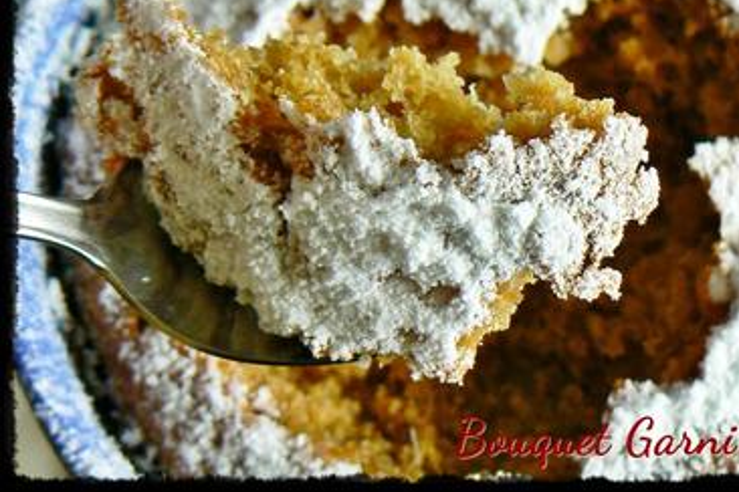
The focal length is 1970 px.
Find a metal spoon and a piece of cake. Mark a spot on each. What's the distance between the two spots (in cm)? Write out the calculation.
Metal spoon: at (154, 269), depth ≈ 18.1 cm
Piece of cake: at (366, 180), depth ≈ 16.3 cm
Difference across the image ≈ 2.2 cm
Depth difference = 18.1 − 16.3 = 1.8 cm
Total distance = √(difference across the image² + depth difference²) = √(2.2² + 1.8²) = 2.8 cm
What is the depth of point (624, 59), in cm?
20.0
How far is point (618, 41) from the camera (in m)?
0.202
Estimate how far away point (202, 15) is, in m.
0.197
